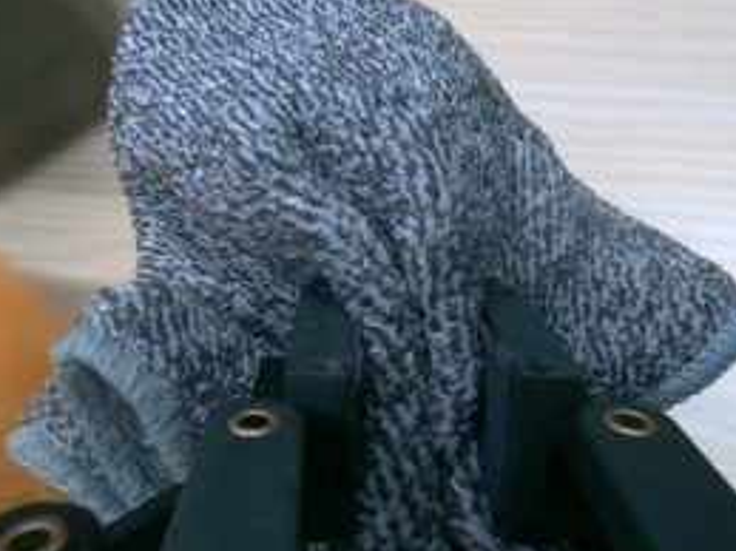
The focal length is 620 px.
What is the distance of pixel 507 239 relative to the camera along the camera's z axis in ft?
0.350

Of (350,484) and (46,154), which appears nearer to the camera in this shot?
(350,484)

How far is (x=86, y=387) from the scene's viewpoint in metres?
0.092

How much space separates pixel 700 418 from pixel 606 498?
0.151m

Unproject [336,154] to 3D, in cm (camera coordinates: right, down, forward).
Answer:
(-0.5, -1.8, 9.3)

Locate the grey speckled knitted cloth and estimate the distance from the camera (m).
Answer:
(376, 211), 0.091 m

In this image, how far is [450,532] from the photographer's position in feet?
0.278

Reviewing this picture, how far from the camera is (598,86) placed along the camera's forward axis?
26.9 cm

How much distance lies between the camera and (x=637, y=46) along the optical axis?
0.914 ft

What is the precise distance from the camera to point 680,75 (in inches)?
10.42

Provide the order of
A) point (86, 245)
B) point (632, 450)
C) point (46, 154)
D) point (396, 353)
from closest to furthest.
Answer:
point (632, 450)
point (396, 353)
point (86, 245)
point (46, 154)

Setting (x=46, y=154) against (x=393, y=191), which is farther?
(x=46, y=154)

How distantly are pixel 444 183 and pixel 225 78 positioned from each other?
0.040 m

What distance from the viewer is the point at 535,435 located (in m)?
0.077

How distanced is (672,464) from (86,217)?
10.40 inches

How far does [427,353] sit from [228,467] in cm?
3.5

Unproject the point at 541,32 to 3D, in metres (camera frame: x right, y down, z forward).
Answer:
(0.081, -0.114, 0.293)

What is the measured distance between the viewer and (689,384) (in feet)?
0.343
